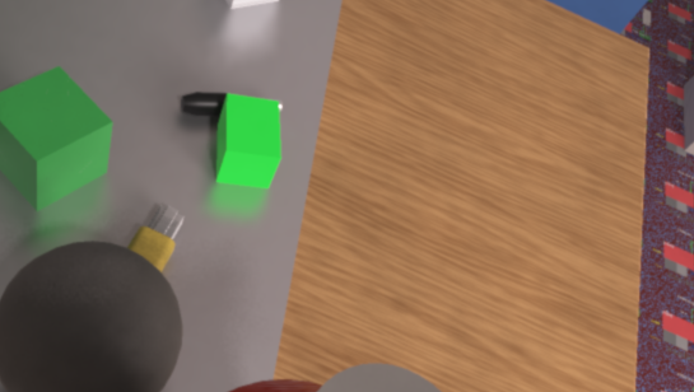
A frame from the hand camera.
Input: I'd like to know the distance between the plug at (x=206, y=103) and the cube at (x=46, y=136).
[A] 5 cm
[B] 9 cm
[C] 16 cm
[D] 3 cm
Output: B
Input: I'd like to know the distance between the block at (x=248, y=141) and the ball at (x=85, y=335).
[A] 9 cm
[B] 14 cm
[C] 22 cm
[D] 6 cm
Output: B
Input: I'd like to know the distance between the spot at pixel (x=171, y=322) and the spot at pixel (x=555, y=71).
[A] 34 cm
[B] 17 cm
Output: A
Input: I'd like to know the distance between the spot at pixel (x=177, y=89) and the spot at pixel (x=394, y=171).
[A] 7 cm
[B] 12 cm
Output: B
Input: I'd like to know the distance between the spot at pixel (x=600, y=158) and the spot at pixel (x=397, y=203).
[A] 24 cm
[B] 15 cm
Output: B
Input: Which sits closer to the camera, the spot at pixel (x=394, y=171) or the ball at (x=85, y=335), in this frame?
[A] the ball at (x=85, y=335)
[B] the spot at pixel (x=394, y=171)
Output: A
Input: distance from camera to the block at (x=248, y=141)?
[A] 25 cm
[B] 35 cm
Output: B
Input: Let me know the depth of the plug at (x=206, y=103).
[A] 11 cm
[B] 20 cm
[C] 38 cm
[D] 70 cm
Output: C
